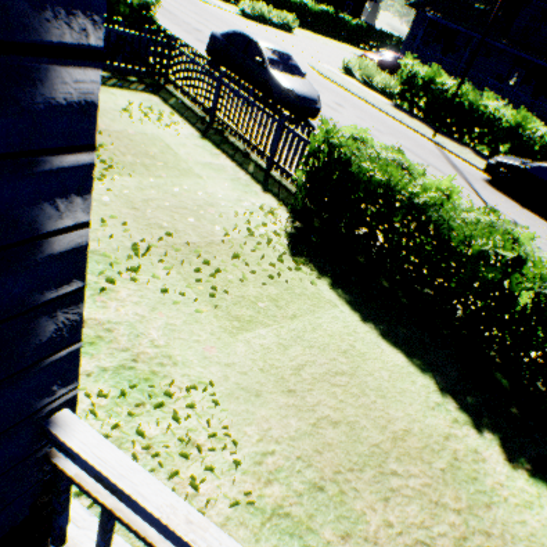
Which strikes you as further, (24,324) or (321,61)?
(321,61)

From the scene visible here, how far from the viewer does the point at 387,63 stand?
117 ft

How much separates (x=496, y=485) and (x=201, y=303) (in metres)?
4.12

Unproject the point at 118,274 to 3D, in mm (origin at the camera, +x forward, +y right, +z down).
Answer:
(5749, -1901, 49)

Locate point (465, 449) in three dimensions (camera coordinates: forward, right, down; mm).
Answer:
(4920, 2306, 2104)

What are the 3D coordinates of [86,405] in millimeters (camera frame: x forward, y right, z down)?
(4067, -1667, 1205)

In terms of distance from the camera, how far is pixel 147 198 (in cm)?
761

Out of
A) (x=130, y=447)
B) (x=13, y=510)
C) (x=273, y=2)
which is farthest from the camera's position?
(x=273, y=2)

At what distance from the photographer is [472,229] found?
6.30 meters

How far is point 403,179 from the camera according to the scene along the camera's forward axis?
23.9 feet

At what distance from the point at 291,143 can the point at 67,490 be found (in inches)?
350

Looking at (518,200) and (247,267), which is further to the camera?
(518,200)

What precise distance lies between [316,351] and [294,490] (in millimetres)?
2046

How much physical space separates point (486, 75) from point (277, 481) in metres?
45.0

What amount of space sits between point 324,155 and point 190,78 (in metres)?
5.53

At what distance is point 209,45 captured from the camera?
54.3 feet

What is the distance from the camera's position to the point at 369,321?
656 centimetres

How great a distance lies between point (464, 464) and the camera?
15.5ft

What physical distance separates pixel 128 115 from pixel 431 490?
965cm

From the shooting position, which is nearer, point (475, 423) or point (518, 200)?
point (475, 423)

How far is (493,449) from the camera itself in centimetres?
505

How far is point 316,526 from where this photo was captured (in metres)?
3.65

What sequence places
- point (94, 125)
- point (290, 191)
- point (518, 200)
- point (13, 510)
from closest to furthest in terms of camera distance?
1. point (94, 125)
2. point (13, 510)
3. point (290, 191)
4. point (518, 200)
